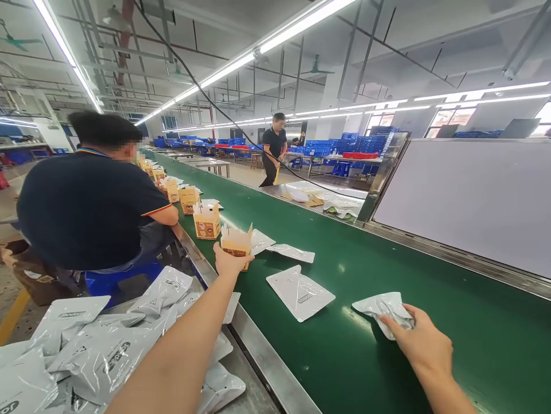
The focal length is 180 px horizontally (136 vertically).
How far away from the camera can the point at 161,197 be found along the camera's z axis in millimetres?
707

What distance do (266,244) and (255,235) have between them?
7.9 centimetres

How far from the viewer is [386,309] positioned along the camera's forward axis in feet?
1.292

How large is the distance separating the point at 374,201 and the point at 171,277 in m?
0.805

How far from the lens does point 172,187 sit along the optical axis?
3.191 ft

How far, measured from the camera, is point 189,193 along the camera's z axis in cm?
79.3

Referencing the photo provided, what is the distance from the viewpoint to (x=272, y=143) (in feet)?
8.729

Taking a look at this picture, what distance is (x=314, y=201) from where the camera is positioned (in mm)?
1107

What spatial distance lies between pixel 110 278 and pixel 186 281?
0.715 m

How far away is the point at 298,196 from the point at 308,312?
0.877 m

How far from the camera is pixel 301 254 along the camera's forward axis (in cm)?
57.4

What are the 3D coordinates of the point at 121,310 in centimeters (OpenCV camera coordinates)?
(-34.1, 30.5, 35.9)

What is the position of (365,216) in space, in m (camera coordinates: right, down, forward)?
(0.390, 0.054, 0.853)

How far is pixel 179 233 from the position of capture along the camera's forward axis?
0.753 m

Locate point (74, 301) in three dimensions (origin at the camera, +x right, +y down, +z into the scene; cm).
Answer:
(-44.2, 27.9, 34.6)

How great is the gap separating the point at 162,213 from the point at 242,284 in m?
0.476

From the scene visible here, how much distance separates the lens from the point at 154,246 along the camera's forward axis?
85.7cm
